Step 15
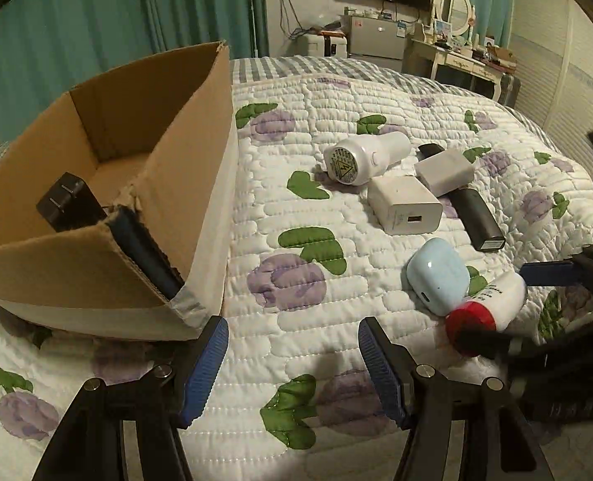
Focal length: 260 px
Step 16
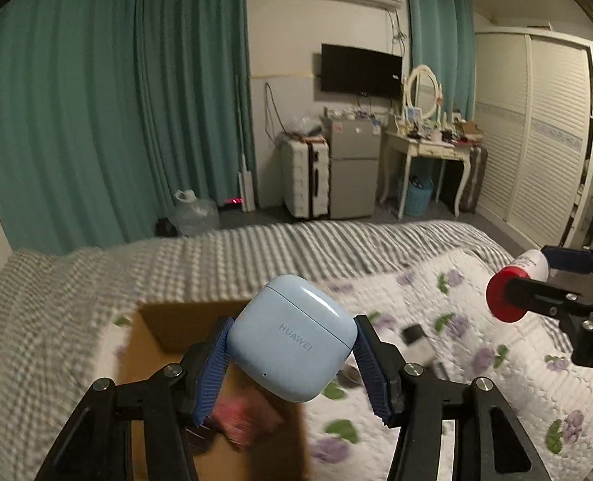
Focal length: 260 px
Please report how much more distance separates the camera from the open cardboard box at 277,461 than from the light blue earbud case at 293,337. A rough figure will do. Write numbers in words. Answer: one hundred twenty millimetres
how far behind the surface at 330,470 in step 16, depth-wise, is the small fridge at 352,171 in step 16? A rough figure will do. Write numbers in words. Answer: one thousand six hundred forty-six millimetres
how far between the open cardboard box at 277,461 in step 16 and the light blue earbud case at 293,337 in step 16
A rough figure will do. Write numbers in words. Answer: two hundred fifty-three millimetres
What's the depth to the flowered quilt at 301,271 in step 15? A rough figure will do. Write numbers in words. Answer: one hundred sixty-two millimetres
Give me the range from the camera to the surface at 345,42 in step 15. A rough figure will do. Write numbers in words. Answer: one thousand two hundred fifty-nine millimetres
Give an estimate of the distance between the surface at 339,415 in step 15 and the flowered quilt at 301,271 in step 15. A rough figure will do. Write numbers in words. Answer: ninety-one millimetres
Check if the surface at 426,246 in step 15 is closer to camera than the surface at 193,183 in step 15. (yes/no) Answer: no
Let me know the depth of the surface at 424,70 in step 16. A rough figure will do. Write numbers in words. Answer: one thousand seven hundred millimetres
